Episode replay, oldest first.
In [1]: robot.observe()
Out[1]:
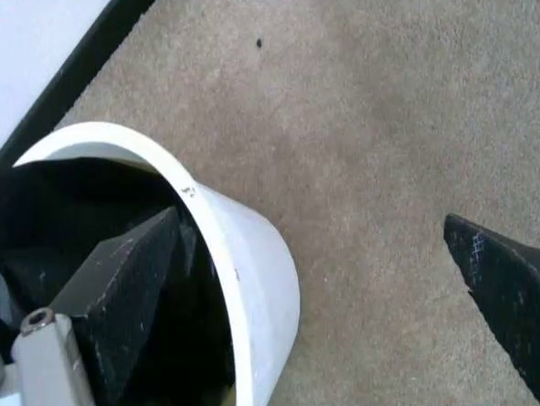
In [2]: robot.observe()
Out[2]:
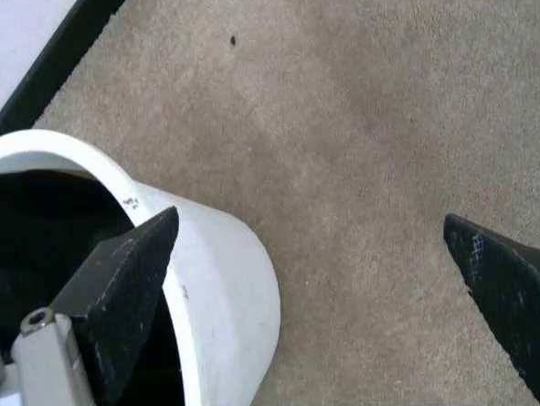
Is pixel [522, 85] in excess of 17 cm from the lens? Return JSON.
{"value": true}

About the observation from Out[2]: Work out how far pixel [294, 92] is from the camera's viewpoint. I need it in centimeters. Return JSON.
{"value_cm": 42.5}

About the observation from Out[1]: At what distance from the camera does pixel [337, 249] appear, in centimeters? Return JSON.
{"value_cm": 41.6}

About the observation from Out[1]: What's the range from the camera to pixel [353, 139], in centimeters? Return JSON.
{"value_cm": 42.1}

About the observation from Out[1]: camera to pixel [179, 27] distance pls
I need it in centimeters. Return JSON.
{"value_cm": 51.3}

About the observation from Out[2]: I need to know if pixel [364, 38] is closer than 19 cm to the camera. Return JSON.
{"value": false}

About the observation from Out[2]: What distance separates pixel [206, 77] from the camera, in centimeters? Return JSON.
{"value_cm": 46.4}

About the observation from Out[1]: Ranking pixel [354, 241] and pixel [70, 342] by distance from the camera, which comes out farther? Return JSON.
{"value": "pixel [354, 241]"}

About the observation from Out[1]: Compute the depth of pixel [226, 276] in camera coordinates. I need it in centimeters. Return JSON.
{"value_cm": 16.0}

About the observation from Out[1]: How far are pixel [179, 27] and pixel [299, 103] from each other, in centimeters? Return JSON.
{"value_cm": 23.9}

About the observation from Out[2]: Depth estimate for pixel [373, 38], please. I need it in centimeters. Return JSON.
{"value_cm": 39.8}

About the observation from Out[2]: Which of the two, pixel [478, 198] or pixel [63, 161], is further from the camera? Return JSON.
{"value": "pixel [478, 198]"}

